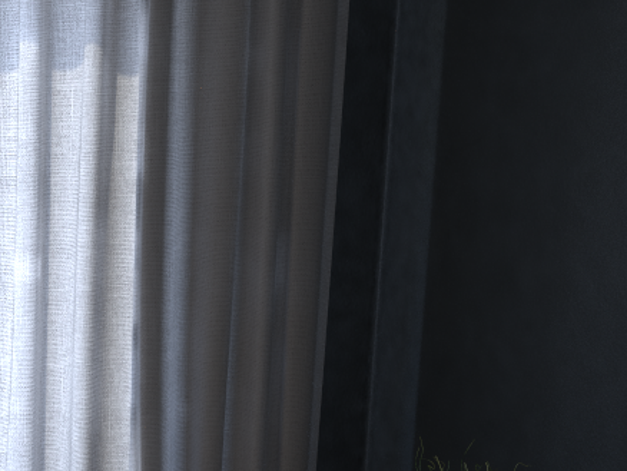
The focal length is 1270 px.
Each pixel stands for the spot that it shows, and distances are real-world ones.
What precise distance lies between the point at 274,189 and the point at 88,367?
1.79ft

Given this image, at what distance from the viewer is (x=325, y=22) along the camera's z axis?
2.76 metres

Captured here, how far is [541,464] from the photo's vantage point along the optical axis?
8.76 feet

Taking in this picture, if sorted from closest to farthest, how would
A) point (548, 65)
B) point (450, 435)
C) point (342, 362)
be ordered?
point (548, 65), point (450, 435), point (342, 362)

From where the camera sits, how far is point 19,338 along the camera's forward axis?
254cm

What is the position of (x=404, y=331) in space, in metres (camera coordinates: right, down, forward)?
(0.21, 0.23, 3.08)

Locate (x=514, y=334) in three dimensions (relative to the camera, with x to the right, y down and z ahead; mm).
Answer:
(419, 210, 2741)

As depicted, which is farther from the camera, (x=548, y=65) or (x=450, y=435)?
(x=450, y=435)

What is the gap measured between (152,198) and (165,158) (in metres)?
0.09

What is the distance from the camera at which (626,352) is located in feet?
8.10

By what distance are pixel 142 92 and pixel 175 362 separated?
583mm

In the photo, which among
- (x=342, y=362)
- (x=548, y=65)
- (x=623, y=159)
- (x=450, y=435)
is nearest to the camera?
(x=623, y=159)

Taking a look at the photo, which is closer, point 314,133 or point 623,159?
point 623,159

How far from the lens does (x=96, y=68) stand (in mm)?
2552

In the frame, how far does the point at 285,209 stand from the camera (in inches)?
111

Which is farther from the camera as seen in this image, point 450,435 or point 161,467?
point 450,435

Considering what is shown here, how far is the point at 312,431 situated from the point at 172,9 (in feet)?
3.34

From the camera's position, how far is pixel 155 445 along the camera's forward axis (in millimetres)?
2672

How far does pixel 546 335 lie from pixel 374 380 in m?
0.64

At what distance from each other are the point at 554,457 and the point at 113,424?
2.96 ft

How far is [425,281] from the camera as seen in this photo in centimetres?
301

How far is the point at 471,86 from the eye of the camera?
286 cm

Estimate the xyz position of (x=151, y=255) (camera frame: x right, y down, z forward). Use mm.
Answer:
(-336, 41, 2611)
